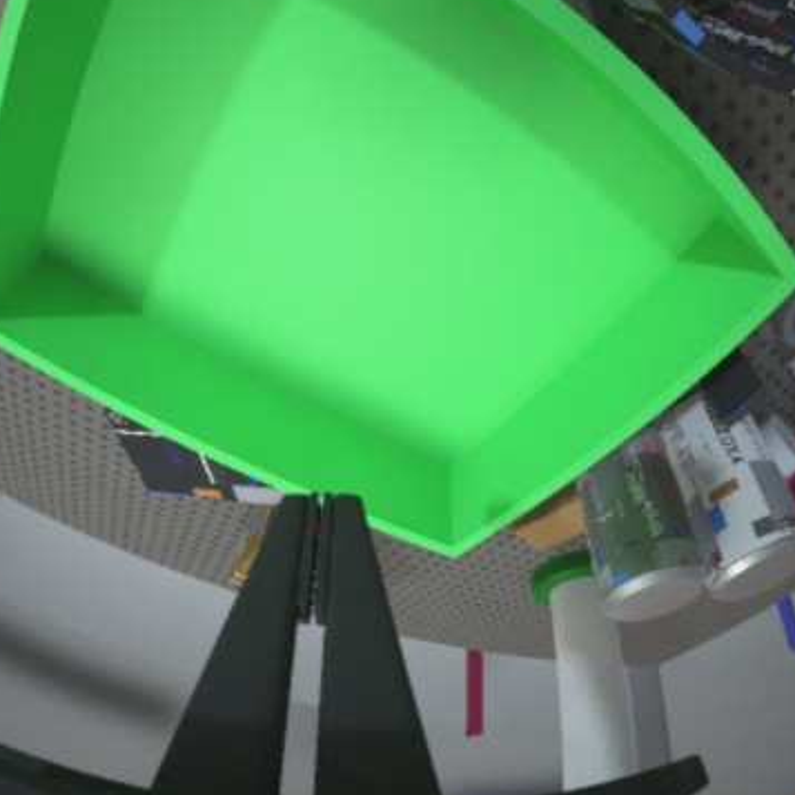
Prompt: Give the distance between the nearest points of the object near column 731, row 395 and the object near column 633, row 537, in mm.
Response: 35

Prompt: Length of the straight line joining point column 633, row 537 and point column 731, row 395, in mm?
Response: 105

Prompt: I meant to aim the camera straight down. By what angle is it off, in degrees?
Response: 43

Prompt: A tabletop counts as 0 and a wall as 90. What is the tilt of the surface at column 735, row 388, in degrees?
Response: 90

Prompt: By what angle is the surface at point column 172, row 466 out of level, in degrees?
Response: 0

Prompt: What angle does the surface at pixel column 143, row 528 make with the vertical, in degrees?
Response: 90

